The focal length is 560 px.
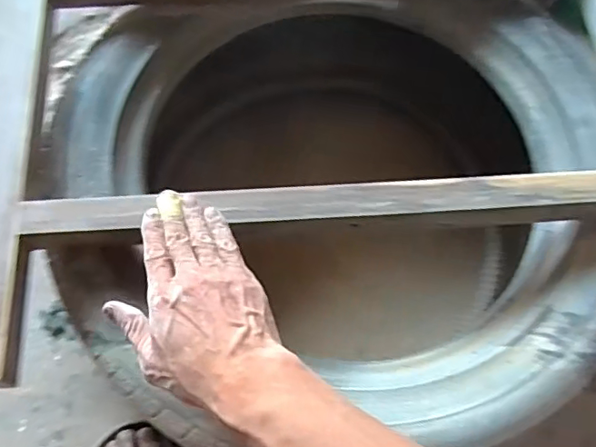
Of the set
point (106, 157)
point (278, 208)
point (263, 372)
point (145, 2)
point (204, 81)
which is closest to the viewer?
point (263, 372)

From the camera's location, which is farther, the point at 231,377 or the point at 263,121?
the point at 263,121

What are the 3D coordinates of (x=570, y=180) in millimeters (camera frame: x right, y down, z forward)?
(230, -37, 507)

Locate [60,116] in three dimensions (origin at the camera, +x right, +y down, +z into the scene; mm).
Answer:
(-242, -109, 554)

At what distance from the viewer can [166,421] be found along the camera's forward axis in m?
0.449

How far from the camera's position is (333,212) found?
0.479m

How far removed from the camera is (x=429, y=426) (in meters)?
0.453

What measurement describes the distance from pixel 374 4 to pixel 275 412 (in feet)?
1.618

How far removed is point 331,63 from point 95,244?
49.8 centimetres

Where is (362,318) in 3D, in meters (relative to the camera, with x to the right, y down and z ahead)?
(0.075, 0.112, 0.677)

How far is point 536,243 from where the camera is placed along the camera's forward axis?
560mm

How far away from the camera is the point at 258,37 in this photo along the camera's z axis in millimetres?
815

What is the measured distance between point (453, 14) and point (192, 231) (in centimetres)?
39.6

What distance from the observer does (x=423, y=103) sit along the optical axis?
0.838 meters

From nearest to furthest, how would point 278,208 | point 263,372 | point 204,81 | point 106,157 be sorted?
point 263,372
point 278,208
point 106,157
point 204,81

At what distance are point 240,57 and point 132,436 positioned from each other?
1.737 ft

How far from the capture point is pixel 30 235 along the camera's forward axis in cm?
45.4

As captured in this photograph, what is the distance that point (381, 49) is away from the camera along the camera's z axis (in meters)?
0.829

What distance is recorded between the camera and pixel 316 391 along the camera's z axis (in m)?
0.329

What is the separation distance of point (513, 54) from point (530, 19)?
1.76 inches

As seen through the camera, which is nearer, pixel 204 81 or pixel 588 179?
pixel 588 179

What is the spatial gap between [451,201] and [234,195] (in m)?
0.179

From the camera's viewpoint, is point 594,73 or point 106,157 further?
point 594,73
